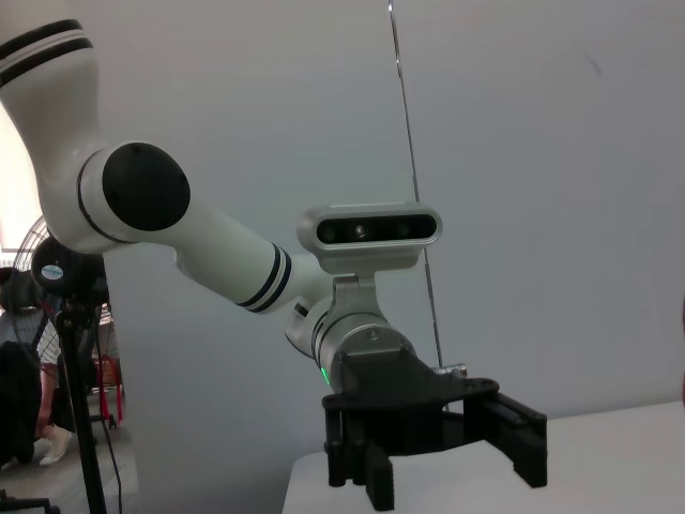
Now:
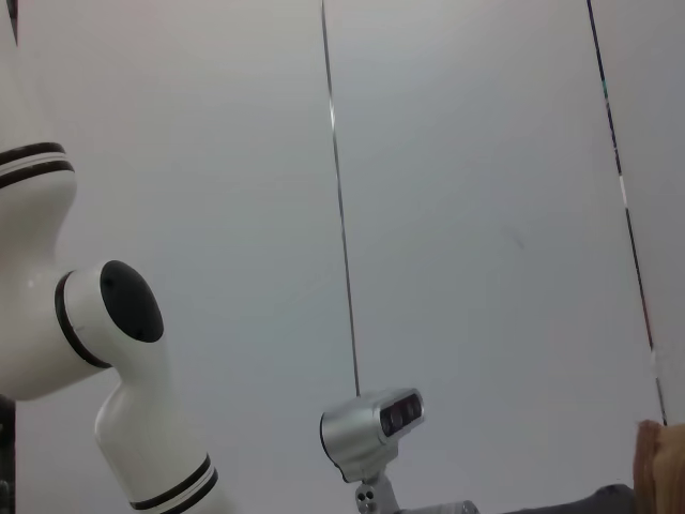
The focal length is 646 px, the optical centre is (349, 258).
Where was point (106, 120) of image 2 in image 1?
out of view
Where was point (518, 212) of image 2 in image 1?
[596, 33]
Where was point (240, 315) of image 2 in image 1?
[303, 170]
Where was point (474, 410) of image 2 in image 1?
[546, 250]
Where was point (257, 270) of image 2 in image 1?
[316, 123]
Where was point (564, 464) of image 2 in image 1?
[640, 297]
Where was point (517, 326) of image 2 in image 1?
[593, 160]
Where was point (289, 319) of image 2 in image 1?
[352, 171]
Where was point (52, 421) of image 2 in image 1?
[144, 279]
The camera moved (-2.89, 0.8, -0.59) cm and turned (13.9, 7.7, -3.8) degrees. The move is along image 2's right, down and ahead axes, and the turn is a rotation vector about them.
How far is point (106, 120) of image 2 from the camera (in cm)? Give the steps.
Match in image 1: out of view, so can't triangulate
Depth ≈ 80.6 cm
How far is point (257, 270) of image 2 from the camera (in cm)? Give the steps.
Match in image 1: (316, 123)
Lens distortion: small
Corrected for the turn = (316, 123) rotated by (-13.9, -7.7, 3.8) degrees = (233, 276)
Parallax in x = 233 - 257 = -24 px
Pixels from centre = 233 - 349 = -116 px
Depth = (focal length * move right - pixels from centre * move ahead) / parallax = (646 * (-2.89) - (-116) * (-0.59)) / (-24) = (-1866.94 - 68.44) / (-24) = -1935.38 / (-24) = 80.6 cm
